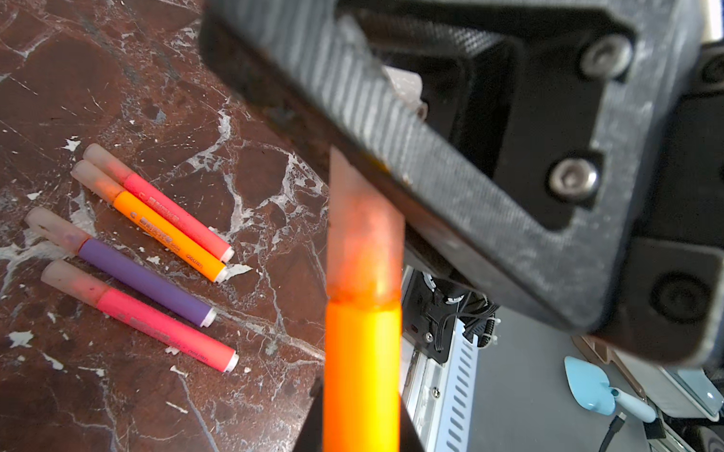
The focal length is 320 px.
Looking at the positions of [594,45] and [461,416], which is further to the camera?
[461,416]

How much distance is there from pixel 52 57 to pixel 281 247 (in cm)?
25.2

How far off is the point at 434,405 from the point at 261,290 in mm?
206

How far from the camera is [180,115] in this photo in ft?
1.073

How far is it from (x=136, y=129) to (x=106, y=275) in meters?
0.134

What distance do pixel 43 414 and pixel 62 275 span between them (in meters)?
0.075

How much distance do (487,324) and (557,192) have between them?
0.417 meters

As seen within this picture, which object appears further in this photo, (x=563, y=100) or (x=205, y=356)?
(x=205, y=356)

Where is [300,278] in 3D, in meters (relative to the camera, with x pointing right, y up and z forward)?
(-0.060, -0.048, 0.317)

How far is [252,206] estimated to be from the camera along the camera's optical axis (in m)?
0.325

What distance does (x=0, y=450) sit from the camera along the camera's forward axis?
0.558 feet

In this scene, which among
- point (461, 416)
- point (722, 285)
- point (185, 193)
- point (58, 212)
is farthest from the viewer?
point (461, 416)

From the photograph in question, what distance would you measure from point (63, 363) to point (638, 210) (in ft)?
0.935

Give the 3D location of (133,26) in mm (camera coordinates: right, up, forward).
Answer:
(-247, 202, 345)

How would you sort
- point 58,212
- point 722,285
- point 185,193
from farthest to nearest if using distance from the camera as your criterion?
point 185,193, point 58,212, point 722,285

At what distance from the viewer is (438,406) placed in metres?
0.332

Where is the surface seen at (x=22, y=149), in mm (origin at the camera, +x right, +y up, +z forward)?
(-251, 53, 237)

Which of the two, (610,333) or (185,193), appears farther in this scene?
(185,193)

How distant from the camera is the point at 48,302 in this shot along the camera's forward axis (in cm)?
20.7

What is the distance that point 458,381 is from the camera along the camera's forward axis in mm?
364

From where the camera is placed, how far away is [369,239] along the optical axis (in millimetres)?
61

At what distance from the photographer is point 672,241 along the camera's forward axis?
61 millimetres

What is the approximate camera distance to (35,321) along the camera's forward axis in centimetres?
19.9
